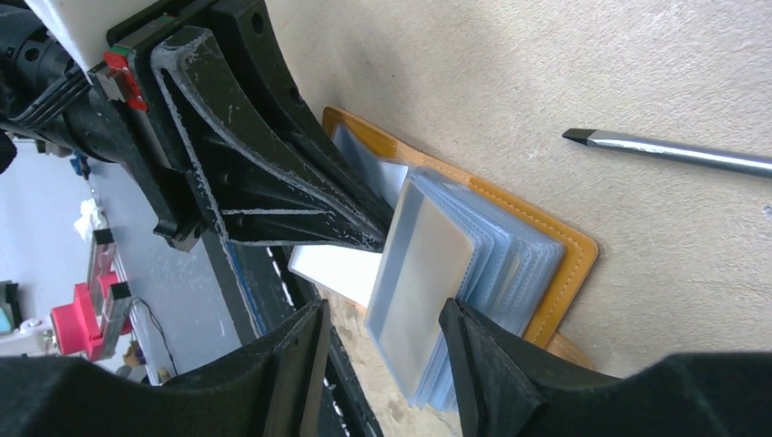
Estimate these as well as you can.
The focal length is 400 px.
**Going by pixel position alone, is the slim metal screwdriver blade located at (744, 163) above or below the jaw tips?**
Above.

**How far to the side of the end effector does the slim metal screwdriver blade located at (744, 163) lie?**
3.7 inches to the right.

